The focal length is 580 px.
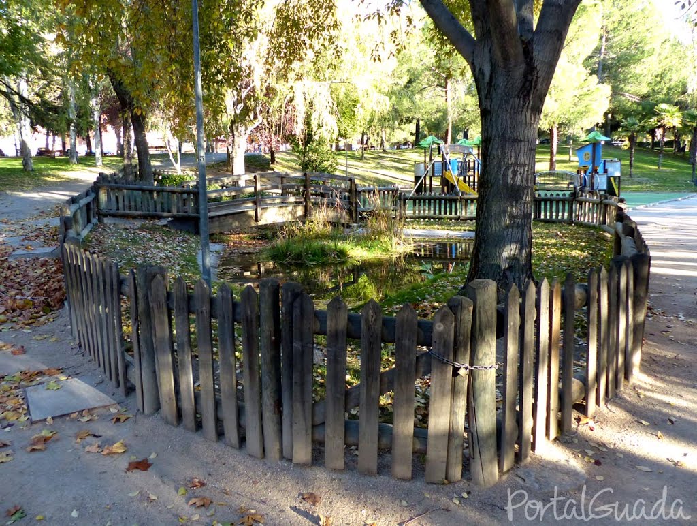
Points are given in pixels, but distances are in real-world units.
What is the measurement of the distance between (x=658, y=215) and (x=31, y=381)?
65.2 ft

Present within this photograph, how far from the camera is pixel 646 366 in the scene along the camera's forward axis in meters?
5.09

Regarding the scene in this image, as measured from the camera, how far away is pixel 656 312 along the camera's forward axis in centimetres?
684

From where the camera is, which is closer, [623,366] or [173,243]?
[623,366]

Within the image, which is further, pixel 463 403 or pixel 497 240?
pixel 497 240

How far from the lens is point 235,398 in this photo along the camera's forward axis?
3.70 m

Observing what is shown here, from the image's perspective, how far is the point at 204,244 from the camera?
7184mm

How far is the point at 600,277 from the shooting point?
3982 millimetres

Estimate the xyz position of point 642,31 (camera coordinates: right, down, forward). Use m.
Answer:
(22.51, -17.72, 44.31)

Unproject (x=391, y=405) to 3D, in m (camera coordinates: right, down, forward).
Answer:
(0.33, 1.10, 4.45)

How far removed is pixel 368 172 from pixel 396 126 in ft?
38.3

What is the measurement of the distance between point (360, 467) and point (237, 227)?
1508 centimetres

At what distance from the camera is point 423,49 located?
38.6 m

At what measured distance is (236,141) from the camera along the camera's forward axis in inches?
1021

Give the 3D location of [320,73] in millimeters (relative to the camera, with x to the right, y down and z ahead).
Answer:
(-1089, -7465, 22906)

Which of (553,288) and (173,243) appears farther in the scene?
(173,243)

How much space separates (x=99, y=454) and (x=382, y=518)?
1885mm

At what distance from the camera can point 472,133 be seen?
51094 millimetres

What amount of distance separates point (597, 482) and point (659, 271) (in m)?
7.21

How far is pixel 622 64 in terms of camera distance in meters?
46.8

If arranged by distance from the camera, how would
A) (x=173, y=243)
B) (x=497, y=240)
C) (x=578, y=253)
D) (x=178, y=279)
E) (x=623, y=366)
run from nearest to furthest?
(x=178, y=279) < (x=623, y=366) < (x=497, y=240) < (x=578, y=253) < (x=173, y=243)

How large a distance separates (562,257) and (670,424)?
7.30 meters

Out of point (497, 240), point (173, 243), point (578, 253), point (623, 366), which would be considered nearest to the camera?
point (623, 366)
